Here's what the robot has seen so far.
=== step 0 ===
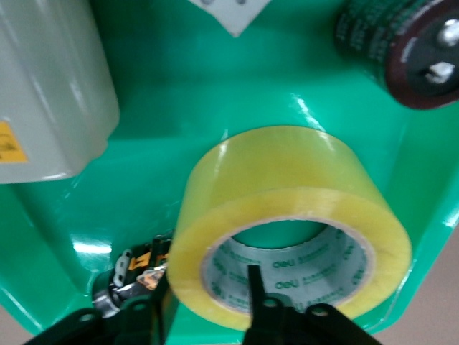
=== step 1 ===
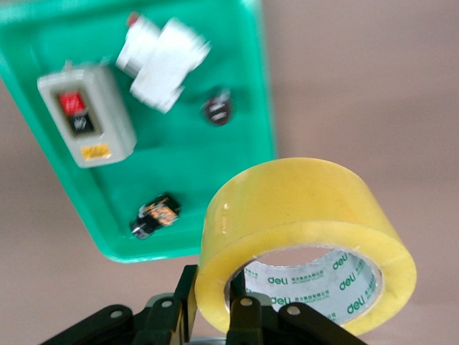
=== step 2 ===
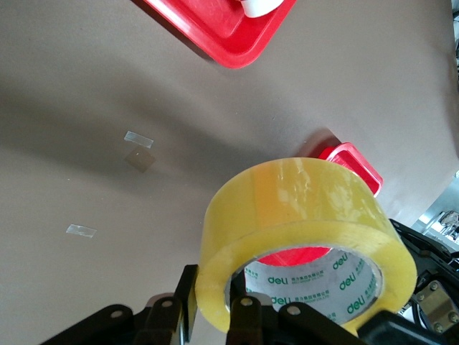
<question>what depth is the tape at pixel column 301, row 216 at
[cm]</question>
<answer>Approx. 11.5 centimetres.</answer>
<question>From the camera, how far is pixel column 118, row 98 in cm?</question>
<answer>Approx. 27.0 centimetres.</answer>
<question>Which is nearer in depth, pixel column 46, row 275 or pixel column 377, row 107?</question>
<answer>Pixel column 46, row 275.</answer>
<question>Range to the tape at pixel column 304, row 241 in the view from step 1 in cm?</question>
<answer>Approx. 11.5 centimetres.</answer>
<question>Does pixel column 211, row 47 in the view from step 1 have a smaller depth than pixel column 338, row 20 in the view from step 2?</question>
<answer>Yes.</answer>
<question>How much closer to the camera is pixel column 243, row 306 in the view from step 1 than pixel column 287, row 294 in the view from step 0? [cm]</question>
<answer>4.9 centimetres.</answer>
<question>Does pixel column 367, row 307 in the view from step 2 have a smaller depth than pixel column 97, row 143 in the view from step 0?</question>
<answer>No.</answer>
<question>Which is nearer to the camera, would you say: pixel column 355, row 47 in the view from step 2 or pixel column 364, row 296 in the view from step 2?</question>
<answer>Pixel column 364, row 296 in the view from step 2.</answer>
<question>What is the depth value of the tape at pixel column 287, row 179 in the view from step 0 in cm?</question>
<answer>Approx. 10.1 centimetres.</answer>
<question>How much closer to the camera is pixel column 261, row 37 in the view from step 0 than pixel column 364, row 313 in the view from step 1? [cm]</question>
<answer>3.3 centimetres.</answer>
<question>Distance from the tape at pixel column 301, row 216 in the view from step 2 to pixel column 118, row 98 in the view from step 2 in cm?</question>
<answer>Approx. 22.9 centimetres.</answer>
